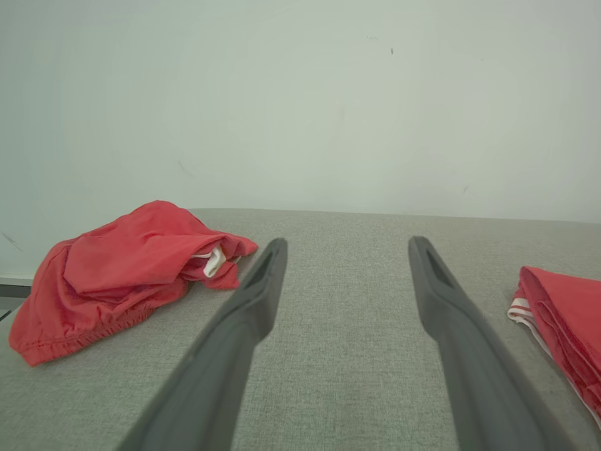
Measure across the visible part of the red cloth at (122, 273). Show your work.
Real size ≈ 18.0 cm
Opposite edges: (17, 315), (223, 233)
Size in the image = sqrt((223 - 17)^2 + (315 - 233)^2) = 222 px
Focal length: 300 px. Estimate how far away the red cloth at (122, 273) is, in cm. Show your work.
Distance from the camera = focal length * real size / size in the image = 300 * 18.0 / 222 = 24.3 cm
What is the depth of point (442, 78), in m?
0.55
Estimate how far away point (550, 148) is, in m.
0.60
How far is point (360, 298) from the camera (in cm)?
28.9
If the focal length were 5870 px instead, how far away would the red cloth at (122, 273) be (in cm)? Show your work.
Distance from the camera = focal length * real size / size in the image = 5870 * 18.0 / 222 = 475.9 cm
